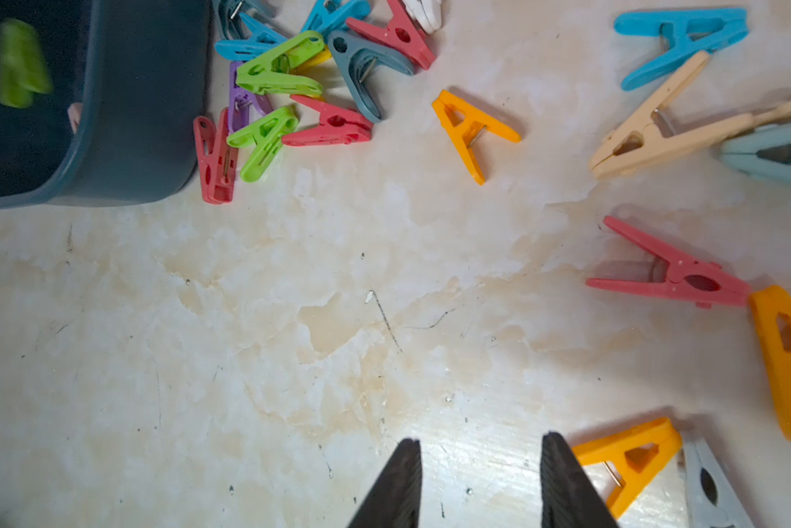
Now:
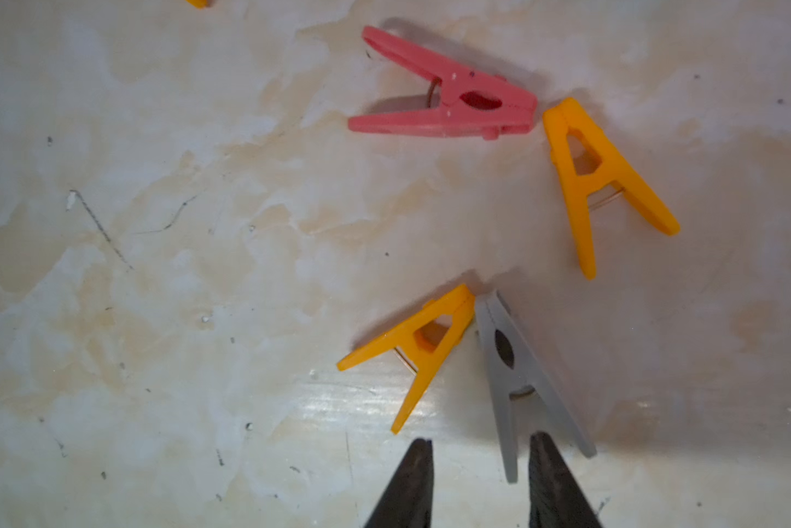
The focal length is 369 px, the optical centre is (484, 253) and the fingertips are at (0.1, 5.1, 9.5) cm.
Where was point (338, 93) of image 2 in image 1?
[573, 252]
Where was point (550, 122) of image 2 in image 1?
[759, 304]
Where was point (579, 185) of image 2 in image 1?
[786, 362]
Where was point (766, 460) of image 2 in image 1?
out of view
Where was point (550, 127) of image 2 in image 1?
[759, 307]
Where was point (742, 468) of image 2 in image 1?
out of view
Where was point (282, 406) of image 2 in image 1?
[498, 482]
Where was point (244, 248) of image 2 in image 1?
[485, 352]
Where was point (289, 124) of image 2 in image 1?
[531, 268]
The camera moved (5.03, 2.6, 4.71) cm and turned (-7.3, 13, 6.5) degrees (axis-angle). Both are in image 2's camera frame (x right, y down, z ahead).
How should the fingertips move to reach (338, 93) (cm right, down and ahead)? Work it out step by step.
Match in image 1: (573, 252)
Lens distortion: small
With the camera's turn undone = (573, 252) rotated by (7.3, -13, -6.5) degrees = (485, 200)
Disparity in x = 485 − 338 = 147 px
Pixels from centre = 485 − 484 = 1 px
Depth = (focal length × move right − pixels from centre × move ahead) ÷ disparity = (369 × 5.03 − 1 × 4.71) ÷ 147 = (1856.07 − 4.71) ÷ 147 = 1851.36 ÷ 147 = 12.6 cm
Right of the camera ≈ -5.0 cm
Down from the camera ≈ -5.1 cm
From the fingertips = (right, down, depth) − fingertips = (-5.0, -5.1, 12.6) − (0.1, 5.1, 9.5) = (-5.1, -10.2, 3.1) cm
Between the fingers? no
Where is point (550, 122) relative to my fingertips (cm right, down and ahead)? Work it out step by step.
Match in image 1: (759, 304)
Lens distortion: small, but non-square pixels can throw off triangulation
Depth by eye ≈ 11.1 cm
Right of the camera ≈ 2.0 cm
Down from the camera ≈ -3.7 cm
From the fingertips = (right, down, depth) − fingertips = (2.0, -3.7, 11.1) − (0.1, 5.1, 9.5) = (1.9, -8.8, 1.6) cm
Between the fingers? no
